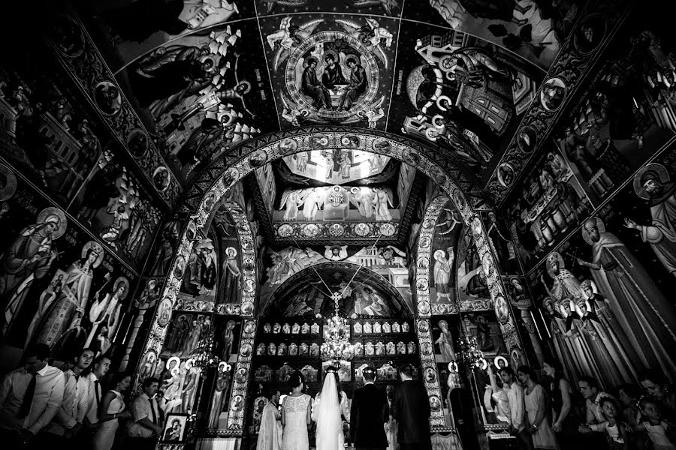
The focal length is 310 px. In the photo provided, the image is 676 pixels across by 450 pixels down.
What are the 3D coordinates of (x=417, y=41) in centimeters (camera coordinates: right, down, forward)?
(155, -357, 610)

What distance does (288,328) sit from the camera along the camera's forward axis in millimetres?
12633

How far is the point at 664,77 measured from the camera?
3.34 meters

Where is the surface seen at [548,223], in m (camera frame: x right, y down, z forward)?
(3.61, -0.02, 5.38)

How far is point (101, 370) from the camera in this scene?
492 centimetres

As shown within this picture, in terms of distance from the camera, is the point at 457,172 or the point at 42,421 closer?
the point at 42,421

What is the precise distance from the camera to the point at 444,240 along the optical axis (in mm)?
11883

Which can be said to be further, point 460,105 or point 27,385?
point 460,105

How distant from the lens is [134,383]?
5234 mm

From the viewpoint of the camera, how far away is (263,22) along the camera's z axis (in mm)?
5906

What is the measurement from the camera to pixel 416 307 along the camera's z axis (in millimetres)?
12000

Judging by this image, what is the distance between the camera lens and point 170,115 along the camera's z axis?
6.26 m

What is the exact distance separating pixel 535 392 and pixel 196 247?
1025 cm

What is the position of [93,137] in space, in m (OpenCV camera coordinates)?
(-3.78, -1.35, 4.86)

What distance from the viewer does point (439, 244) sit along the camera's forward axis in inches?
469

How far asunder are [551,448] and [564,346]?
1521mm

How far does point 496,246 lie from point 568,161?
7.06 ft

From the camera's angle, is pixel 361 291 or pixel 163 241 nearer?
pixel 163 241

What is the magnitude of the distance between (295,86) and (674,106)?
623cm

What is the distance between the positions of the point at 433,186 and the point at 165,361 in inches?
402

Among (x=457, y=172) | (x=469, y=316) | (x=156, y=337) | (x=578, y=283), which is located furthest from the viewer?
(x=469, y=316)

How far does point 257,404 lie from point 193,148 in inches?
351

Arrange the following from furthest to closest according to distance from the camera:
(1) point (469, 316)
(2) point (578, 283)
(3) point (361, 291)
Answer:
(3) point (361, 291) > (1) point (469, 316) > (2) point (578, 283)
